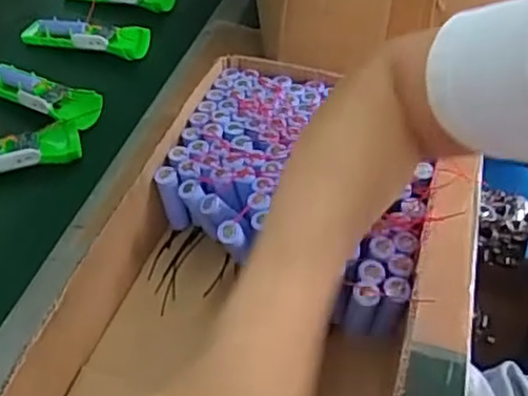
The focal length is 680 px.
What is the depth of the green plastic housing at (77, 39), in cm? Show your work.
Endpoints: (21, 32), (150, 45)
True span ≈ 16.0 cm
Span in the image = √((150 − 21)² + (45 − 32)²) = 130 px
Distance = focal length × true span / span in the image = 680 × 16.0 / 130 = 83.7 cm
